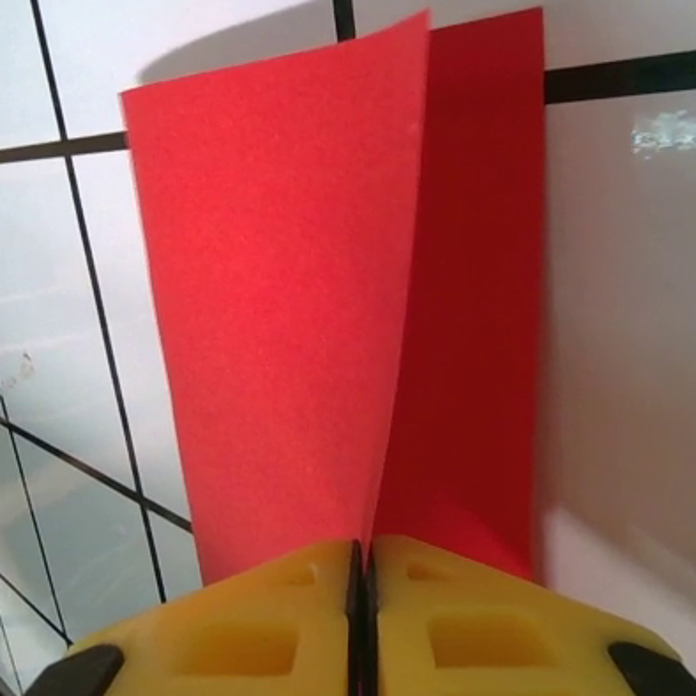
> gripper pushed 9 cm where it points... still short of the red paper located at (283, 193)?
No
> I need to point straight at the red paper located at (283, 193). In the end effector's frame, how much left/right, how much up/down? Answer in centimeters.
Left 1.3 cm, up 3.9 cm
